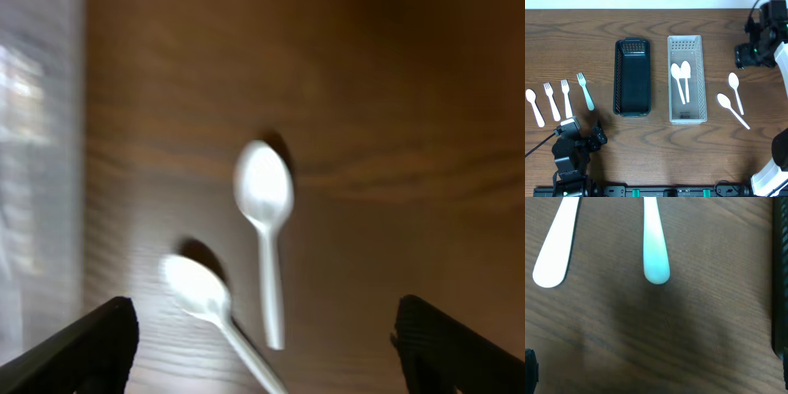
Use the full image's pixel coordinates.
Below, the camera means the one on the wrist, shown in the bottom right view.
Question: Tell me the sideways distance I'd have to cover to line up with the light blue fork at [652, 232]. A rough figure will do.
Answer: 1 cm left

